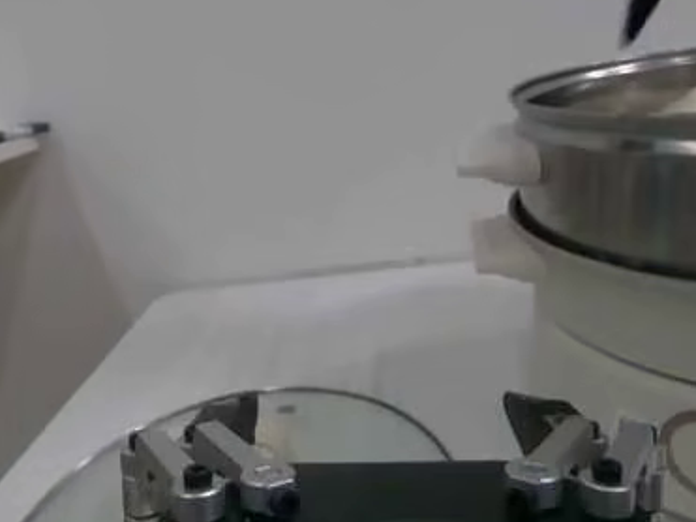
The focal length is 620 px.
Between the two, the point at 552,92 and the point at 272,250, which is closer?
the point at 552,92

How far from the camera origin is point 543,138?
0.33m

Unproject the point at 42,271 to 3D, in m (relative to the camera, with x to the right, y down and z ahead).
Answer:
(-0.386, 0.013, 0.776)

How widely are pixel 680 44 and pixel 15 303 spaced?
0.84m

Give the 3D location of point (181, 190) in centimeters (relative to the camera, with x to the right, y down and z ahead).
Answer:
(-19.6, -8.3, 72.6)

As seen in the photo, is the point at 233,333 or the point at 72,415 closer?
the point at 72,415

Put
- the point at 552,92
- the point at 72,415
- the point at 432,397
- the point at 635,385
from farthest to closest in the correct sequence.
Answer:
the point at 72,415
the point at 432,397
the point at 552,92
the point at 635,385

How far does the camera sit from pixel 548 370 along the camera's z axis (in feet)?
1.28

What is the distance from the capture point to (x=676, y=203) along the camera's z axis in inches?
10.40

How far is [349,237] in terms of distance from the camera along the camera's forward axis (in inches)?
28.79

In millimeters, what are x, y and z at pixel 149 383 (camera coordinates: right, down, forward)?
(-179, 111, 557)

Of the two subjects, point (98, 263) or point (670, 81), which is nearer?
point (670, 81)

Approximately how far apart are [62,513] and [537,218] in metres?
0.36

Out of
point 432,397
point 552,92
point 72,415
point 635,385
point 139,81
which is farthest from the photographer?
point 139,81

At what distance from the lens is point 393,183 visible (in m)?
0.70

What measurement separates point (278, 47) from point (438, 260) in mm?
298

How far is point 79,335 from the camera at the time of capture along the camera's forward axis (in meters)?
0.80

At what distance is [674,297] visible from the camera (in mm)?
281

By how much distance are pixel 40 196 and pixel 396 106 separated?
43.9 cm

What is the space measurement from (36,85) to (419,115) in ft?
1.42

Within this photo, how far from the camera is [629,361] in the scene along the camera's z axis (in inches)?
12.54

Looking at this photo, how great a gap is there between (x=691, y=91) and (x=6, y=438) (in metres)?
0.93

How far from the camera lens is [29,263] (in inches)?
30.48
